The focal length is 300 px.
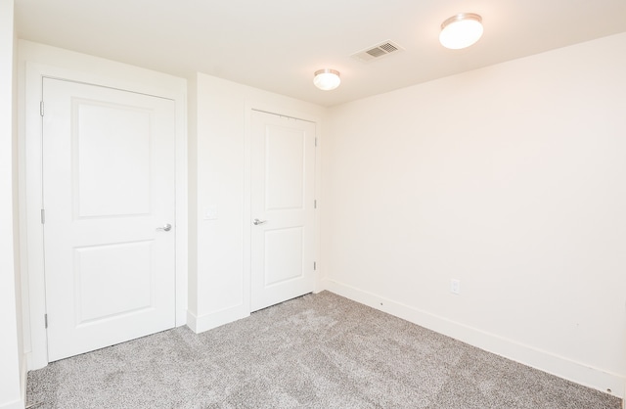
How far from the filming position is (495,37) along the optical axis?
75.5 inches

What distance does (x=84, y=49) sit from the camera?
7.10ft

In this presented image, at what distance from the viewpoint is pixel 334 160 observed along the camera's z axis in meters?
3.64

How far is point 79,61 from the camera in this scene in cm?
222

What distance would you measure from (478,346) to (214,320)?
229 cm

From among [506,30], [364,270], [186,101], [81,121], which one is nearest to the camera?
[506,30]

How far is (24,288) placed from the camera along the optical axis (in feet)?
6.74

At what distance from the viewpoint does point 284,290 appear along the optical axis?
11.1 ft

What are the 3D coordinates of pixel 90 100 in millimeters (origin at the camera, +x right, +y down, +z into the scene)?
(-1687, -790, 2275)

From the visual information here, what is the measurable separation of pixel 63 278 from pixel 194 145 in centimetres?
140

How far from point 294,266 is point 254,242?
65cm

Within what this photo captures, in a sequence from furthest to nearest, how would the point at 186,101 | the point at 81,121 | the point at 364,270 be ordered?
the point at 364,270 → the point at 186,101 → the point at 81,121

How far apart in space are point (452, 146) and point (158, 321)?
301 centimetres

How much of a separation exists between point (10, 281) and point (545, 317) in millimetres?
3380

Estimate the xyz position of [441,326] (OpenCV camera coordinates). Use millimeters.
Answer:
(1161, 1099, 2709)

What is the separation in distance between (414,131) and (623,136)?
1.42m

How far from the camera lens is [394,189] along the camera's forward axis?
3055 millimetres

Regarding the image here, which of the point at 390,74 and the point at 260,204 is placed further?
the point at 260,204

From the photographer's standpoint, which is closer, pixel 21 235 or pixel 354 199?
pixel 21 235

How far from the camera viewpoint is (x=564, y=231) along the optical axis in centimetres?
208

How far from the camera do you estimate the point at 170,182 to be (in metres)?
2.68

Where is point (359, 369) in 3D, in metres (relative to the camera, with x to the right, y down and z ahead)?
(0.33, 1.19, 2.16)

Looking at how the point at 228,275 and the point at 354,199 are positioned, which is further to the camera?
the point at 354,199
